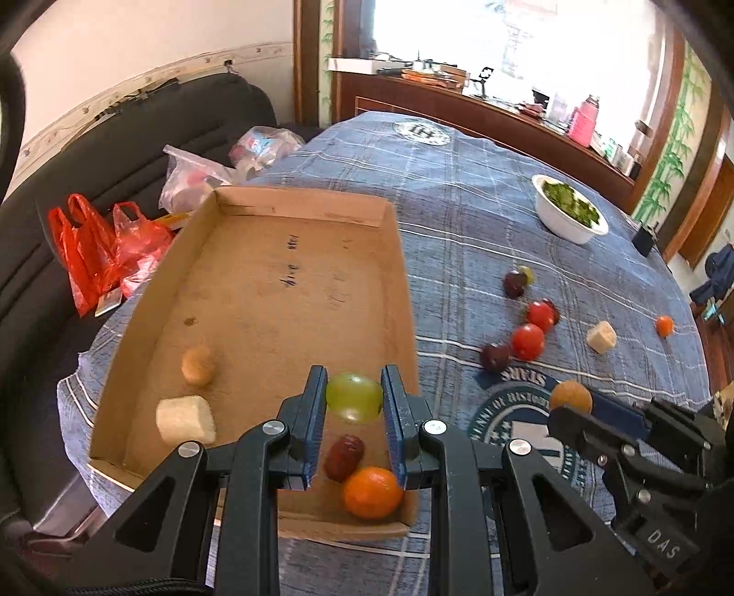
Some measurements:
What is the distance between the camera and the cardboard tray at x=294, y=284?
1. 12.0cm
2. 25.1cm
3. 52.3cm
2. 25.1cm
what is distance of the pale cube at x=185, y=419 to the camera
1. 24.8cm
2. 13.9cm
2. 13.9cm
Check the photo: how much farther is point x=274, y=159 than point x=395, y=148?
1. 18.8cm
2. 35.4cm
2. 35.4cm
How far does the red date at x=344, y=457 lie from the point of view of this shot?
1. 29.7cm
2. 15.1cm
2. 15.1cm
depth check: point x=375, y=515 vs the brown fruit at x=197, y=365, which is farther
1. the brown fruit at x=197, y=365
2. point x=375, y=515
1. the brown fruit at x=197, y=365
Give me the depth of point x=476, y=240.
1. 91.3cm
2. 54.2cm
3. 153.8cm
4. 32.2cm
4. 32.2cm
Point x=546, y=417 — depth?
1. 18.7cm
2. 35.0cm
1. 18.7cm
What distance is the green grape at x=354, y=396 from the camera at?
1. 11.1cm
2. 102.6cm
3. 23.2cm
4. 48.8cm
1. 11.1cm
